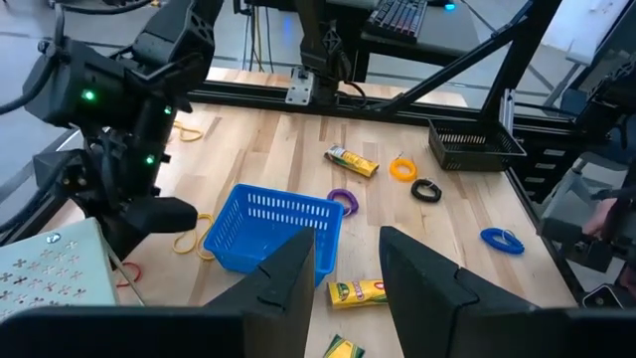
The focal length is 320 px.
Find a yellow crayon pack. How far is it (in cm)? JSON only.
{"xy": [352, 293], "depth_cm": 37.9}
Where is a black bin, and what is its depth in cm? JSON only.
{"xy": [478, 137], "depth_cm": 68.3}
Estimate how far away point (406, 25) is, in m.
0.950
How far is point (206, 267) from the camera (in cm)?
41.1
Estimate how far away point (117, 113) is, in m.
0.300
